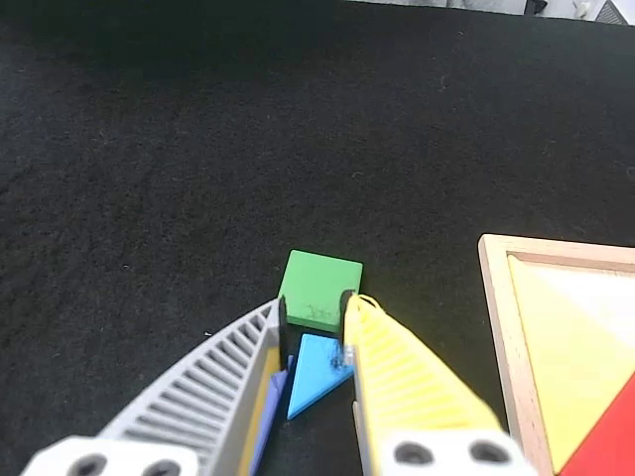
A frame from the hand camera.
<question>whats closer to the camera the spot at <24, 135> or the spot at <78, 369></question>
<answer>the spot at <78, 369></answer>
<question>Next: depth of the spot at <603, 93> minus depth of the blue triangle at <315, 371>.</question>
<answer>about 13.4 centimeters</answer>
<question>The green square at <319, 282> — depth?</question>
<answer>about 20.3 centimeters</answer>
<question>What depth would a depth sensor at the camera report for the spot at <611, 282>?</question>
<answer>about 21.9 centimeters</answer>
